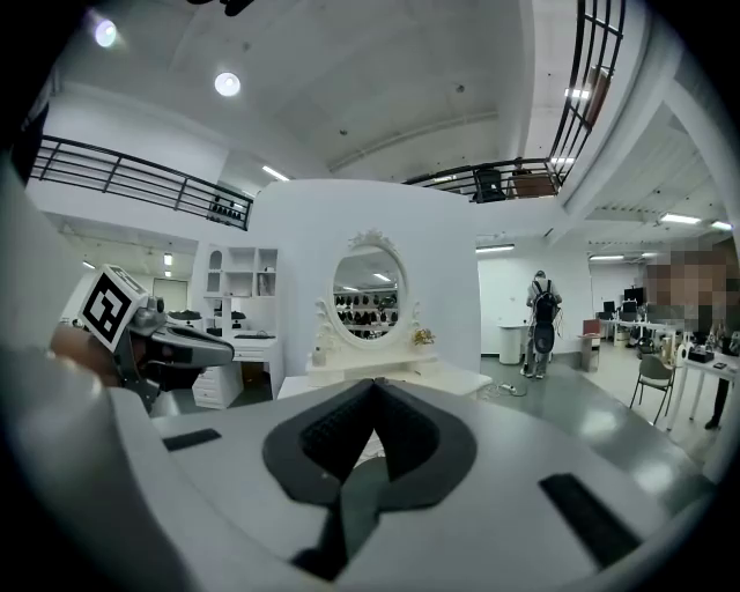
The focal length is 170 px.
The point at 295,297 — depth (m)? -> 2.108 m
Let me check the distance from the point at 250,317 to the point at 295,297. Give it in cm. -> 102.4 cm
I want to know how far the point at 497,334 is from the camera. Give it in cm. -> 324.6 cm
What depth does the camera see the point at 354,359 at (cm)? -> 94.6 cm
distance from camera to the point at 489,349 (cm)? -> 333.2 cm
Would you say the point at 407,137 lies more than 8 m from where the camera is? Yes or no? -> no
